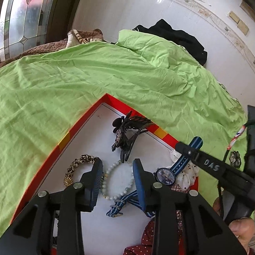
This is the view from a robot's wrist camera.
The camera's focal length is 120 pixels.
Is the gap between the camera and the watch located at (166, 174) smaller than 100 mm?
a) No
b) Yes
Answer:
a) No
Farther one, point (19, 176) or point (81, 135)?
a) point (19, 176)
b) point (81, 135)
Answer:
b) point (81, 135)
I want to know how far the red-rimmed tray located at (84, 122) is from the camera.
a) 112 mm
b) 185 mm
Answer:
b) 185 mm
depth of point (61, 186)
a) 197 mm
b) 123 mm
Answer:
b) 123 mm
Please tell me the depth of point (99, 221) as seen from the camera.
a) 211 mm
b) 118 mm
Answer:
b) 118 mm
